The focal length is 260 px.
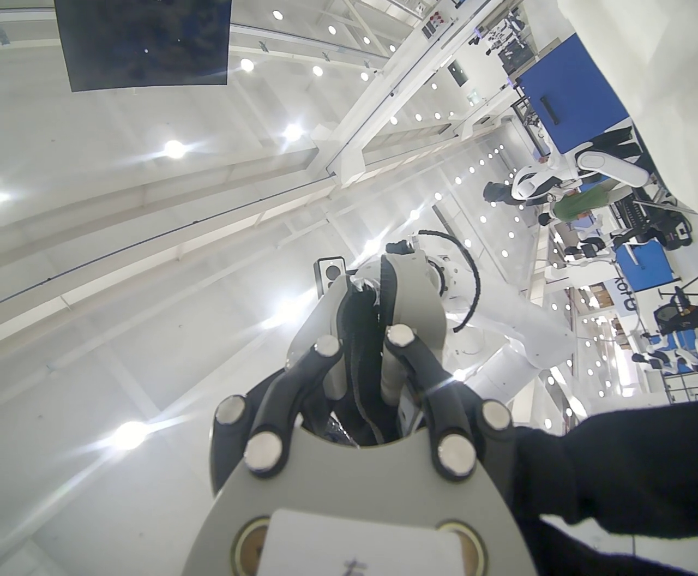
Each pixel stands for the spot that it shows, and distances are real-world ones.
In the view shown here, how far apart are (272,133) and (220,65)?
3.714ft

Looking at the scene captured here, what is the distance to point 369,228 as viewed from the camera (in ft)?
15.495

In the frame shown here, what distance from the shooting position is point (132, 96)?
277.9cm

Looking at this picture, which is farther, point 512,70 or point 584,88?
point 512,70

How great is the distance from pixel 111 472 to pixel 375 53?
7.759 m

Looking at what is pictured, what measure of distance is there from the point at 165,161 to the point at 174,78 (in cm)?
88.8

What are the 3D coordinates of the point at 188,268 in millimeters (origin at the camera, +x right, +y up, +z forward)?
(-1953, 73, 2959)

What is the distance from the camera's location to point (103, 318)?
2.329m

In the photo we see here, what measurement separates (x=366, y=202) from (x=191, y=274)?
313.2 centimetres

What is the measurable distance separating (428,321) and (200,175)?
12.881 feet

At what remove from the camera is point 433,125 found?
614.5 cm

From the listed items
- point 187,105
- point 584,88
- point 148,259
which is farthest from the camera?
point 187,105

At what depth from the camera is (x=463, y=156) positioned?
6.845m

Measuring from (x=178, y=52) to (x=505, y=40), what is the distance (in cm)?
530.8

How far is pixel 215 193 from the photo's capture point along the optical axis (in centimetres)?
342.1

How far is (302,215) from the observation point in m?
4.076

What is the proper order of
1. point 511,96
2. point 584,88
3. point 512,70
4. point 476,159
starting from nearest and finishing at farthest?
point 584,88 < point 512,70 < point 511,96 < point 476,159

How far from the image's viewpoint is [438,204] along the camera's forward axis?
596.5 centimetres

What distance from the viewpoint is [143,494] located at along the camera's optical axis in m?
2.033

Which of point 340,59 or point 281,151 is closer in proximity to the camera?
point 281,151

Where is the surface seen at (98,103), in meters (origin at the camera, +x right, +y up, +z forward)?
(-2.835, 1.875, 2.542)

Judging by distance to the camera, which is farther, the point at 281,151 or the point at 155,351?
the point at 281,151

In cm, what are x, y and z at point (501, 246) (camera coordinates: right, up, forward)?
(372.1, 71.7, 666.1)
